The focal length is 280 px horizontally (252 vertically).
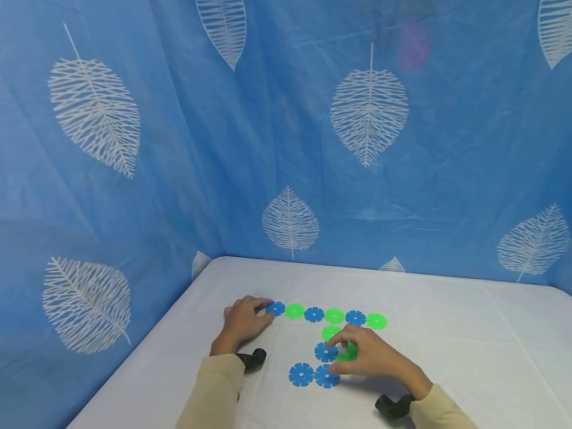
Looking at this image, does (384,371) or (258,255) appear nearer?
(384,371)

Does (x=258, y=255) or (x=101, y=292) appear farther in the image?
(x=258, y=255)

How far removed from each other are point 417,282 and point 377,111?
50.6cm

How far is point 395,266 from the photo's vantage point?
0.784 meters

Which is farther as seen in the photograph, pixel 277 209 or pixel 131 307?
pixel 277 209

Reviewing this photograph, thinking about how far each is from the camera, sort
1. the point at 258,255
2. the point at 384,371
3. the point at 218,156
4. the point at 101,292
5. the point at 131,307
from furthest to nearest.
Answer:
1. the point at 258,255
2. the point at 218,156
3. the point at 131,307
4. the point at 101,292
5. the point at 384,371

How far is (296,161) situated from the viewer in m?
0.692

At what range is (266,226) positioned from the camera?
31.58 inches

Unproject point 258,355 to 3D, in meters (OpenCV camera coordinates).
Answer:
(-0.052, 0.308, 0.556)

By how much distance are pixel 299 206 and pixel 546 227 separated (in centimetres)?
59.9

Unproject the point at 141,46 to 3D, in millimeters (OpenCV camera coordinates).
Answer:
(-280, -364, 571)

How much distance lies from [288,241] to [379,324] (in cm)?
34.5

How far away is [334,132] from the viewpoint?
626 millimetres

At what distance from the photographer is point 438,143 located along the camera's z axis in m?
0.591

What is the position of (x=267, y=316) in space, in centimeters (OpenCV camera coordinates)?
(-4.1, 26.0, 64.7)

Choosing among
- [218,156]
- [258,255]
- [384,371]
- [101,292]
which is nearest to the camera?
[384,371]

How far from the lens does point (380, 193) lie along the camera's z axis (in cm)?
68.8

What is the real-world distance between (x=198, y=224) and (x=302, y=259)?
327 millimetres

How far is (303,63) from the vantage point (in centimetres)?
57.0

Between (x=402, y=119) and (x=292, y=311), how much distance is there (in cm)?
55.6

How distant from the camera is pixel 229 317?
64.1 centimetres

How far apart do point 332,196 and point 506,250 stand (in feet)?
1.521

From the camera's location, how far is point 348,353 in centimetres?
55.5
